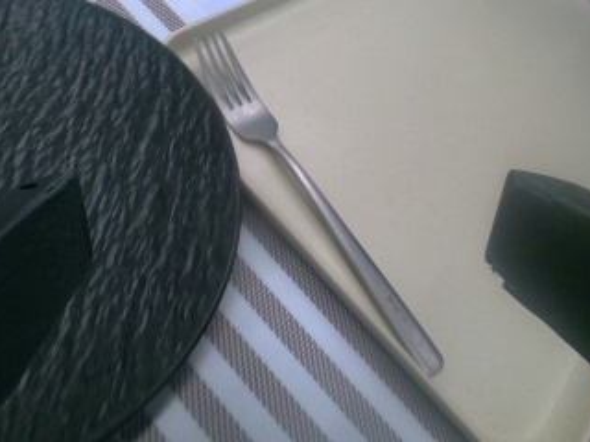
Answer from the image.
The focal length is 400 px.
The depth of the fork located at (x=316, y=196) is 0.196 metres.
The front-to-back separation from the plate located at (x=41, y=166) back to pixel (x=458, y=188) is 0.074 metres.
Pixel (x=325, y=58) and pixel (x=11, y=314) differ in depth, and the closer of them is pixel (x=11, y=314).
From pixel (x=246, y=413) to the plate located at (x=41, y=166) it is 0.129 metres.
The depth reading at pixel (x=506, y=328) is 0.204 metres.
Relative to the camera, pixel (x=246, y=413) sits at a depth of 0.153 metres.
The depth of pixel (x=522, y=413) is 0.189 metres.
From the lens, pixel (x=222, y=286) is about 0.148 metres away.
